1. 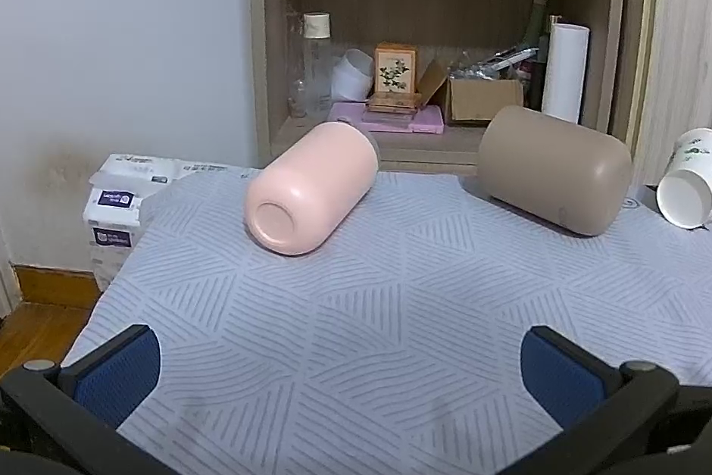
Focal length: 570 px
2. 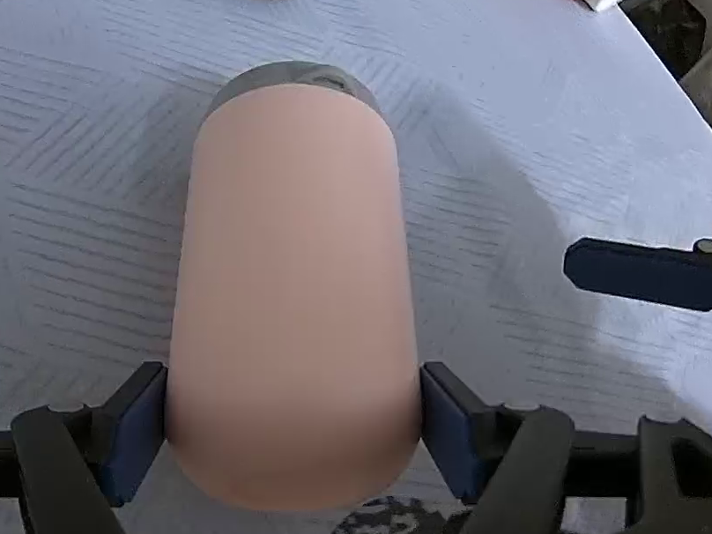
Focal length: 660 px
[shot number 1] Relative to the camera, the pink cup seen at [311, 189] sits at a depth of 354 millimetres.
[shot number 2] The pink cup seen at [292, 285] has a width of 54 millimetres.
